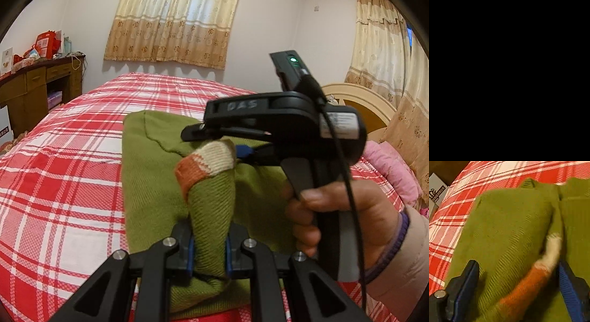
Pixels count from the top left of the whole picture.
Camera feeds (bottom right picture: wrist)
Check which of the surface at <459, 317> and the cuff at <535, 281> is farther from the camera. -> the cuff at <535, 281>
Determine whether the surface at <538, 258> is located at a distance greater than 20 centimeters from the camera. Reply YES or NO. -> NO
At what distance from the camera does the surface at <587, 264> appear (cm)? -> 11.0 centimeters
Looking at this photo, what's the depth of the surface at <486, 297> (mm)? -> 97 millimeters
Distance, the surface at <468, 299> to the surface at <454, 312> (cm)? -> 2.1 centimeters
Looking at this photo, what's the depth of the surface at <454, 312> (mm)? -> 68 millimeters
